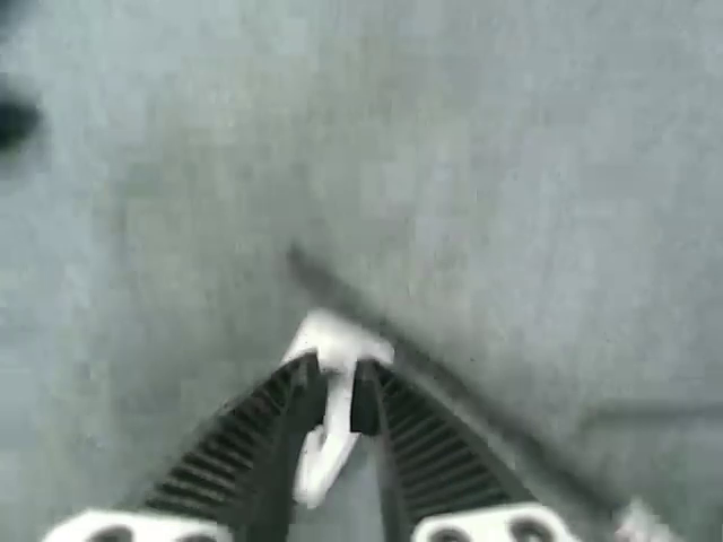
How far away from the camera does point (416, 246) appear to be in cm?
17.7

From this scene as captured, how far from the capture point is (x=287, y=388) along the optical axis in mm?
108

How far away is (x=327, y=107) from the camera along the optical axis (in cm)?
19.2

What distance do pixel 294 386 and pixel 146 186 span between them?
119mm

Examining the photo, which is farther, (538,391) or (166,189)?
(166,189)

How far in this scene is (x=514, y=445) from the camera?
16.0 cm

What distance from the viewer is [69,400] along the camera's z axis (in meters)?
0.172

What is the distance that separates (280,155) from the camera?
7.42 inches

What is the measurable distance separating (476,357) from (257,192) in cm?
9.7

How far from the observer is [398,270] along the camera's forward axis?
17.5 cm

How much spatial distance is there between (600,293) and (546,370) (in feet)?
0.105

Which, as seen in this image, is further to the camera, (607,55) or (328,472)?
(607,55)

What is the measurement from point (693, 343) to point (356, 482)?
11.6 cm

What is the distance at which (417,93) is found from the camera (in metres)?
0.191

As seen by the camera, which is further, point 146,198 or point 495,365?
point 146,198

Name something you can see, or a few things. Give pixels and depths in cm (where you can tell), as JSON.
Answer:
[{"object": "black cord", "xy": [452, 373]}, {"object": "small white plug", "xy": [339, 339], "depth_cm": 17.0}]

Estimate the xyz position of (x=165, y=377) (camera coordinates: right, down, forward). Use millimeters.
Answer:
(-70, 36, 172)

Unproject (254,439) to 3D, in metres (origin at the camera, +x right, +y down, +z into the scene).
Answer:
(-0.022, 0.031, 0.093)
